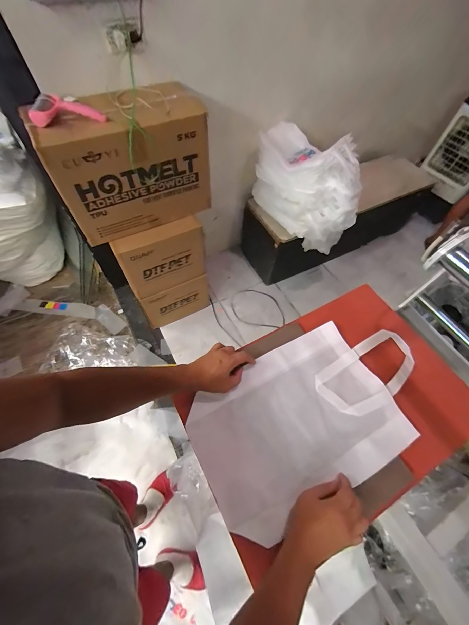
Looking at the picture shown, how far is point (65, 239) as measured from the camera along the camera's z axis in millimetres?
1551

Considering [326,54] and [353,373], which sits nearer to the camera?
[353,373]

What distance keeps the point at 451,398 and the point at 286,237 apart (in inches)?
40.69

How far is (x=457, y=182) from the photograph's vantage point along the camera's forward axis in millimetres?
1948

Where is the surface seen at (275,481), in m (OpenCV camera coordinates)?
(0.076, 0.314, 0.479)

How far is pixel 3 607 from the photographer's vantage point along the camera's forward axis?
0.19 meters

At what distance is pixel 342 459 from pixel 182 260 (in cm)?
99.0

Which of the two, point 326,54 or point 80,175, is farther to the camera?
point 326,54

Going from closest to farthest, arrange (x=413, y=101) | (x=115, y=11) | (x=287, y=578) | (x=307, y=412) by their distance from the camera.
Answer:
(x=287, y=578) < (x=307, y=412) < (x=115, y=11) < (x=413, y=101)

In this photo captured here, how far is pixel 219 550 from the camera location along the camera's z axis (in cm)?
68.6

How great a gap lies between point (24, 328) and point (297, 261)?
1727mm

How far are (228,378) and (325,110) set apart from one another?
5.482 ft

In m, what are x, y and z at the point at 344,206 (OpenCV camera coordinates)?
(0.513, -0.493, 1.199)

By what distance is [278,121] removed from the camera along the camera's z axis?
1380 mm

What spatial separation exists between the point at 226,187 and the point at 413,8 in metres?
1.18

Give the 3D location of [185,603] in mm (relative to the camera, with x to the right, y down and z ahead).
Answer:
(-194, 1160, 1030)

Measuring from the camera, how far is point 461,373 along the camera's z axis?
746mm

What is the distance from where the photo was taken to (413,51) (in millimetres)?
1405

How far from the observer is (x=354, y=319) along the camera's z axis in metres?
0.67

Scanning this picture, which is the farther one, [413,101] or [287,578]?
[413,101]

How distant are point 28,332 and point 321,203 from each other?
5.972 ft

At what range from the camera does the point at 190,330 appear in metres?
1.60

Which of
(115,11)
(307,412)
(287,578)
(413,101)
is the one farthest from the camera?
(413,101)
